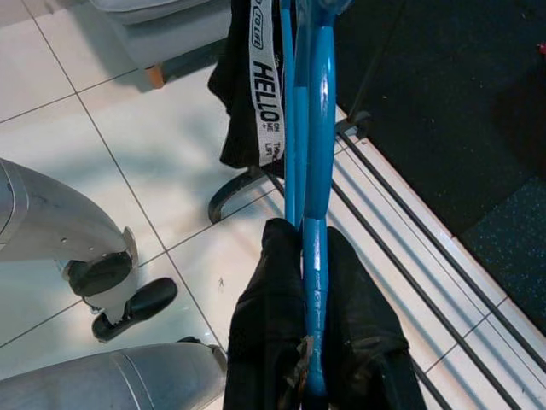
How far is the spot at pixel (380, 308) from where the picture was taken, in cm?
It's 6.8 cm away.
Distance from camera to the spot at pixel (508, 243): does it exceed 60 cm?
yes
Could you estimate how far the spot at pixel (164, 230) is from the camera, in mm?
It's 814 mm away.
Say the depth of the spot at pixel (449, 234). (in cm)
Approximately 85.8 cm.
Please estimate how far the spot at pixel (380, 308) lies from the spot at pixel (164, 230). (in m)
About 0.798 m.
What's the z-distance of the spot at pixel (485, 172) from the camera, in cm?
About 93.0 cm from the camera.
